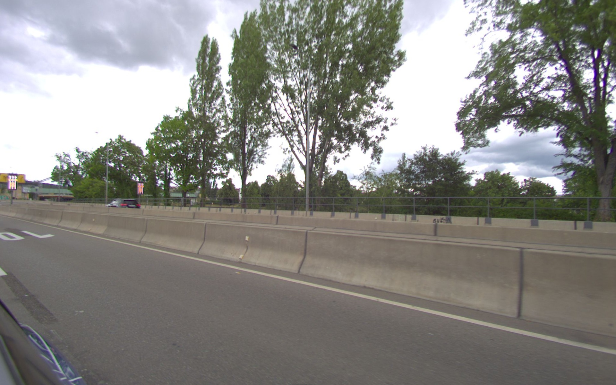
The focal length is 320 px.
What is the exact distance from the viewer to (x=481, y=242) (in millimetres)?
4384

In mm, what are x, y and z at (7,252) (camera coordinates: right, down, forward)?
(-8131, 1627, 8810)

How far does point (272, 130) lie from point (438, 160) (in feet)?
47.4

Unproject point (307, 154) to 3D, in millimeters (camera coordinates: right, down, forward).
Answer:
(395, -3095, 27864)

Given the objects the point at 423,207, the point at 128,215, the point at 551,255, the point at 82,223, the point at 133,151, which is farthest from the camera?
the point at 133,151

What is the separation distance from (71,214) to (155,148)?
22.7 meters

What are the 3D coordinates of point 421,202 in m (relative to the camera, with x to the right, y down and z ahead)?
(9.17, 0.83, 24.75)

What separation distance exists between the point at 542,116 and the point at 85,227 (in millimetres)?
23791

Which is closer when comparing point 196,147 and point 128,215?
point 128,215

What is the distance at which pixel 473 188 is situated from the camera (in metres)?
23.1

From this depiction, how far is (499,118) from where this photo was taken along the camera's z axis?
18.9m

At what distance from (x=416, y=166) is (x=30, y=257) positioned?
24408 millimetres

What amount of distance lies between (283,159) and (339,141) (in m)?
9.37

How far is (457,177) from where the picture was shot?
79.4ft

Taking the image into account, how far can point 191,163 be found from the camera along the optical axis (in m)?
40.4

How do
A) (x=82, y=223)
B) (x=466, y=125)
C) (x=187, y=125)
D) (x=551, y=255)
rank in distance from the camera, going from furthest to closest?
(x=187, y=125) > (x=466, y=125) > (x=82, y=223) > (x=551, y=255)

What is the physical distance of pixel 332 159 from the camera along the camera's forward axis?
3030 centimetres

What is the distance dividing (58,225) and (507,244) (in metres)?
20.5

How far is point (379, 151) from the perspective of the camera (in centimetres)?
2544

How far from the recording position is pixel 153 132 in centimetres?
3915

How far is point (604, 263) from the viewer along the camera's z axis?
345cm

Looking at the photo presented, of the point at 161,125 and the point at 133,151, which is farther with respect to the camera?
the point at 133,151

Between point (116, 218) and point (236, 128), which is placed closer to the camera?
point (116, 218)
